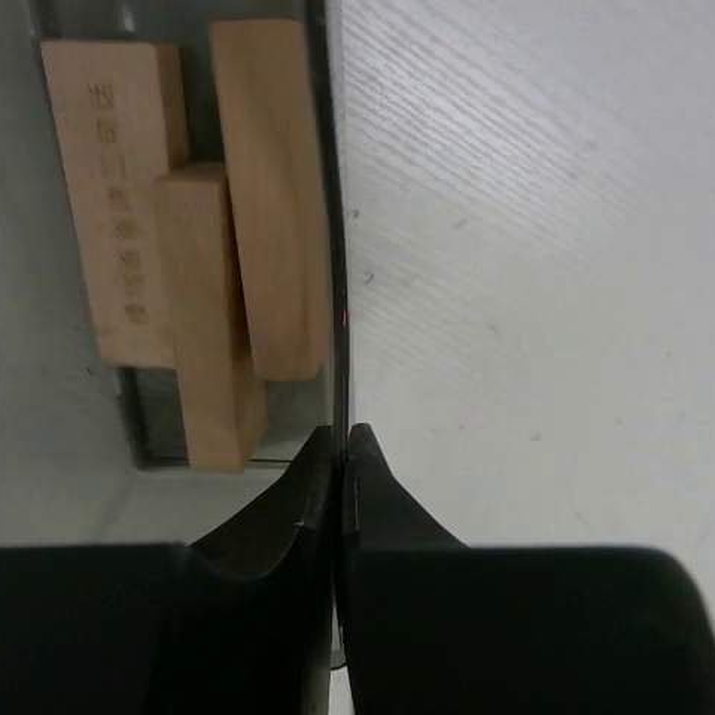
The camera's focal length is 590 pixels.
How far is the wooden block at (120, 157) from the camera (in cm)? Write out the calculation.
Actual span ~ 7.0 cm
Endpoints: (109, 42), (141, 365)
Span in the image = sqrt((141 - 109)**2 + (365 - 42)**2) = 325 px
Distance from the camera = focal length * actual span / span in the image = 590 * 7.0 / 325 = 12.7 cm
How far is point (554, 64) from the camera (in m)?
0.15
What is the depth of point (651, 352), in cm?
20.0
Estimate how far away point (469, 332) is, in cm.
18.5
